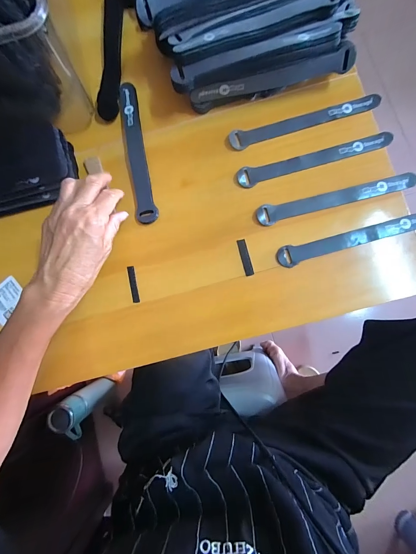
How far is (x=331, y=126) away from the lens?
13.38 inches

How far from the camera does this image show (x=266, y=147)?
1.108 ft

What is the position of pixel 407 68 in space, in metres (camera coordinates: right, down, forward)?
(0.798, -0.835, 1.043)

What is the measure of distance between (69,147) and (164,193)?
138 millimetres

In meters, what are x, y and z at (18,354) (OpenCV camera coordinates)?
(-0.179, 0.074, 0.246)

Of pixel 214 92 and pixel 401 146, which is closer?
pixel 214 92

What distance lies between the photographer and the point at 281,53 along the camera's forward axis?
305mm

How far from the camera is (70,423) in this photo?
0.580 metres

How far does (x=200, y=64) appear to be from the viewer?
305 mm

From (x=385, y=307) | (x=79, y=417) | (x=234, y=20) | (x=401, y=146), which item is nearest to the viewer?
(x=234, y=20)

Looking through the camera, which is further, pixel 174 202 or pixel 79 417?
pixel 79 417

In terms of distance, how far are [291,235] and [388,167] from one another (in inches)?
5.74

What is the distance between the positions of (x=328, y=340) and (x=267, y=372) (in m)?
0.319

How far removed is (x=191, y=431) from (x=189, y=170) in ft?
1.175

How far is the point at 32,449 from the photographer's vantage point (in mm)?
588

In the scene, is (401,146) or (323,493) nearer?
(323,493)

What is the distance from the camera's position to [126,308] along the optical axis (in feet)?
1.073

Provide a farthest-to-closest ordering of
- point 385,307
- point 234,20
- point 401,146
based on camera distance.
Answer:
point 385,307
point 401,146
point 234,20

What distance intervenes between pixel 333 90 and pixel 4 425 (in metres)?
0.543

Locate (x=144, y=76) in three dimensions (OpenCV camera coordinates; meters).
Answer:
(-0.090, -0.283, 0.367)

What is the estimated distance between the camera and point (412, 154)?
115.2 centimetres

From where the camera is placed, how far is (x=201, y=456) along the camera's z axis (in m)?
0.320

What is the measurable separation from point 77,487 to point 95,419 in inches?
6.87
